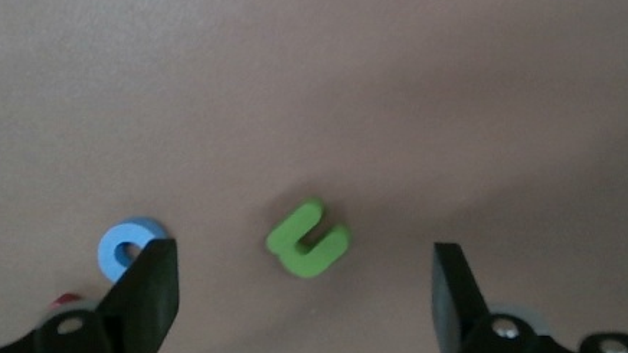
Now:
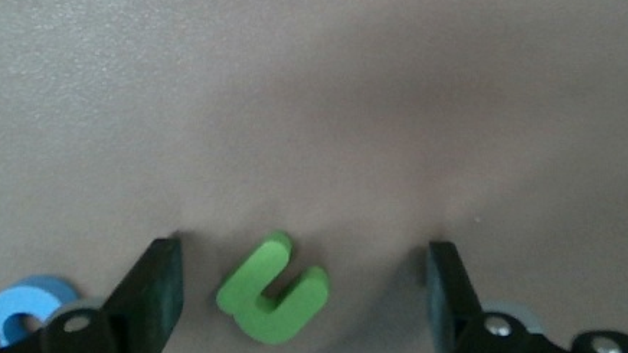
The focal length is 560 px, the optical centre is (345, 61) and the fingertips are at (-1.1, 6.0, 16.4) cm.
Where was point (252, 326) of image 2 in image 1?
[291, 263]
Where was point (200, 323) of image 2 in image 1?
[253, 259]
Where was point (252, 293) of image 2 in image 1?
[292, 240]
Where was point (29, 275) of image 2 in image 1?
[133, 216]
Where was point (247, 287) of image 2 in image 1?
[288, 236]
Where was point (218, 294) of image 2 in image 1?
[267, 239]
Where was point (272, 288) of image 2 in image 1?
[307, 238]
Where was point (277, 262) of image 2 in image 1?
[311, 219]
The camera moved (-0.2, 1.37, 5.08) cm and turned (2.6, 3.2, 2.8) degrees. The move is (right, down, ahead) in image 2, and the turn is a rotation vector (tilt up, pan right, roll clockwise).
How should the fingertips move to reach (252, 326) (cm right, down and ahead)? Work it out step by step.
Match in image 1: (291, 263)
Lens distortion: small
Without the rotation = (291, 263) rotated by (-2.6, -3.2, -2.8) degrees = (269, 297)
Disparity in y = 297 − 326 = -29 px
Pixels from centre = 297 − 61 = 236 px
Depth = (focal length × move down − pixels from centre × move ahead) ÷ disparity = (560 × 1.37 − 236 × 5.08) ÷ (-29) = (767.2 − 1198.88) ÷ (-29) = -431.68 ÷ (-29) = 14.9 cm
Right of the camera = (x − centre x) × depth ÷ focal length = (252 − 345) × 14.9 ÷ 560 = -2.5 cm
Down from the camera = (y − centre y) × depth ÷ focal length = (326 − 61) × 14.9 ÷ 560 = 7.1 cm
Offset = (right, down, depth) − fingertips = (-2.5, 7.1, 14.9) − (-1.1, 6.0, 16.4) = (-1.4, 1.1, -1.5) cm
If I closed now, would that point be between the fingertips? yes
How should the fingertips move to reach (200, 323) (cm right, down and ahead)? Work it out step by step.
Match in image 1: (253, 259)
Lens distortion: small
Without the rotation = (253, 259) rotated by (-2.6, -3.2, -2.8) degrees = (229, 296)
Disparity in x = 229 − 200 = 29 px
Pixels from centre = 229 − 345 = -116 px
Depth = (focal length × move right − pixels from centre × move ahead) ÷ disparity = (560 × (-0.2) − (-116) × 5.08) ÷ 29 = (-112 − (-589.28)) ÷ 29 = 477.28 ÷ 29 = 16.5 cm
Right of the camera = (x − centre x) × depth ÷ focal length = (200 − 345) × 16.5 ÷ 560 = -4.3 cm
Down from the camera = (y − centre y) × depth ÷ focal length = (323 − 61) × 16.5 ÷ 560 = 7.7 cm
Offset = (right, down, depth) − fingertips = (-4.3, 7.7, 16.5) − (-1.1, 6.0, 16.4) = (-3.2, 1.7, 0.1) cm
If I closed now, would that point be between the fingertips? maybe
